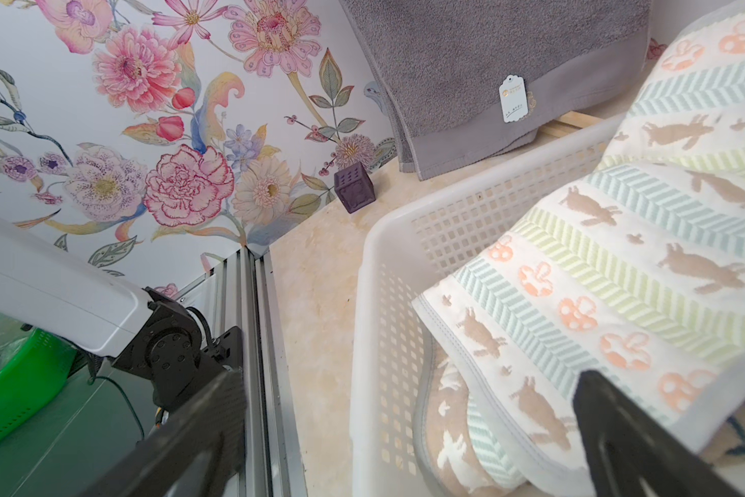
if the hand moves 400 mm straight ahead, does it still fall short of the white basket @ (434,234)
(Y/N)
N
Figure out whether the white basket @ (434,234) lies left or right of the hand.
right
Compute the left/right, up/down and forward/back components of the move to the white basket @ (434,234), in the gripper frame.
26 mm right, 108 mm down, 256 mm forward
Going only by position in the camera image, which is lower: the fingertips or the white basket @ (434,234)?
the fingertips
